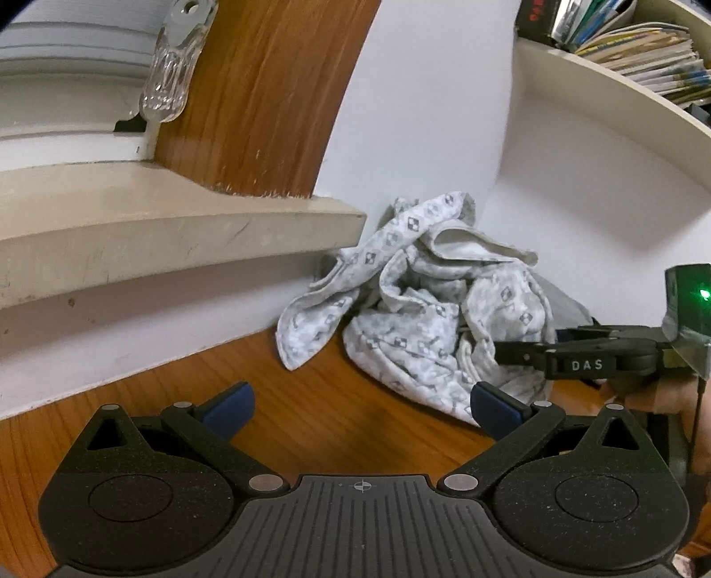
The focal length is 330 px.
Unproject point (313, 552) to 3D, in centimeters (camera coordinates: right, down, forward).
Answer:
(-0.8, 3.9, 4.1)

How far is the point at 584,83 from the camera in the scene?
399 millimetres

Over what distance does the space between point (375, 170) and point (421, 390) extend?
18.8cm

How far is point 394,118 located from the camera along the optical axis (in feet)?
0.864

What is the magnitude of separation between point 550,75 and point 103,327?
735 mm

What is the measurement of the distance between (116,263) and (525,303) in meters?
0.256

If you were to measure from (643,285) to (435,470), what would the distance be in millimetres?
715

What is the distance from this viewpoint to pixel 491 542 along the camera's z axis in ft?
0.134

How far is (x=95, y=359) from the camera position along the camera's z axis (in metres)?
0.133

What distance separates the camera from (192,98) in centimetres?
15.4

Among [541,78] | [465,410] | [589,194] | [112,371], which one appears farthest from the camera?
[589,194]

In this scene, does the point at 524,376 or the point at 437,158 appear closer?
the point at 524,376

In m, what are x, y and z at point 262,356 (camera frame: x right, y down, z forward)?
(-0.072, 0.039, 0.229)

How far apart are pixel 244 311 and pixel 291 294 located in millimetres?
46

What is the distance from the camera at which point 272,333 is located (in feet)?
0.829

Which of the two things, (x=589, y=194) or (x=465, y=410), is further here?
(x=589, y=194)

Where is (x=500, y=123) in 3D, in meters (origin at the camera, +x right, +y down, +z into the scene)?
(0.241, -0.314, 0.485)

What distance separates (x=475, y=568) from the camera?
36mm

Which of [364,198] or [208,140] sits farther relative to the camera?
[364,198]

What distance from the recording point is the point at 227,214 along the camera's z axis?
0.437ft

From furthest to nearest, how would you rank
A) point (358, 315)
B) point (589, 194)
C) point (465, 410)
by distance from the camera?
point (589, 194), point (358, 315), point (465, 410)

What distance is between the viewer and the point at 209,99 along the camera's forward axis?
15.3 cm

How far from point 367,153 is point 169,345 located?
0.210 metres
